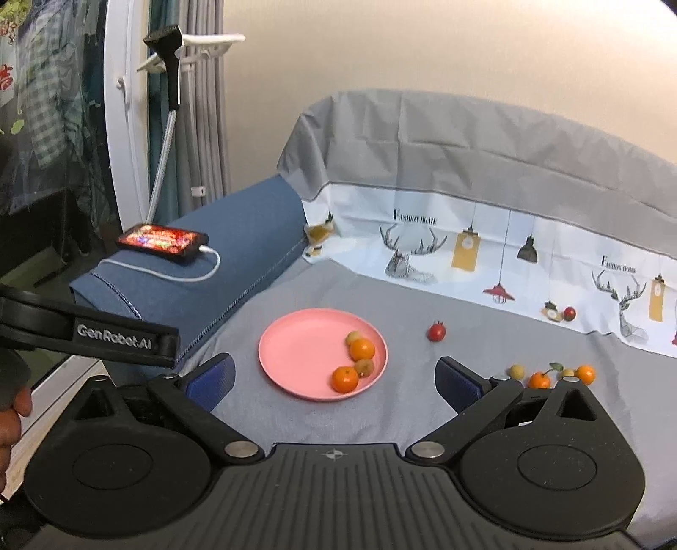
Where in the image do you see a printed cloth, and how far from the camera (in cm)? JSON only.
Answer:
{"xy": [487, 250], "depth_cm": 74.1}

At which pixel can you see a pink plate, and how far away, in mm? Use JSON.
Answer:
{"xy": [296, 360], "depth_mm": 481}

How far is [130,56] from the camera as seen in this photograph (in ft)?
2.401

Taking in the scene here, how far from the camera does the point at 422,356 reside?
0.506 meters

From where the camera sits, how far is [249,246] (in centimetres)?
58.1

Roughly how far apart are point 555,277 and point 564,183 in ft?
0.812

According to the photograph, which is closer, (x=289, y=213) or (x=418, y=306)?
(x=418, y=306)

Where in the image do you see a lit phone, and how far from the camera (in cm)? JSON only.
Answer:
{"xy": [163, 240], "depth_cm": 45.2}

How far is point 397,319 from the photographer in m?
0.594

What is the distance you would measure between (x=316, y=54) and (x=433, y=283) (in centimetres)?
81.7

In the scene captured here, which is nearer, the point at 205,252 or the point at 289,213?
the point at 205,252

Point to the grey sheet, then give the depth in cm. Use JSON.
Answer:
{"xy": [381, 415], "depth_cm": 40.2}

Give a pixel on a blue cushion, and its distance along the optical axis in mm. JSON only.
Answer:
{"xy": [203, 271], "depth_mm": 453}

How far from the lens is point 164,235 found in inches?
18.31

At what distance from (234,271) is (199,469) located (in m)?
0.514

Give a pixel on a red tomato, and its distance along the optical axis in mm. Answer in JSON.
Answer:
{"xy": [436, 332], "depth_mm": 539}

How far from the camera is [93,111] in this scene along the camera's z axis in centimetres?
112.5

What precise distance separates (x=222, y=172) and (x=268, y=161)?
19.6 centimetres

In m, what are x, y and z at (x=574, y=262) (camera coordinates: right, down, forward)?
(0.614, -0.057, 0.649)

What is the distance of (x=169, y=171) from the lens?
86.3 centimetres

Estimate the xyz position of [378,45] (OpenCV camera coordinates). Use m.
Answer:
(0.127, -0.730, 0.763)

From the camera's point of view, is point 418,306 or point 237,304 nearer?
point 237,304

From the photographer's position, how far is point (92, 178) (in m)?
1.454
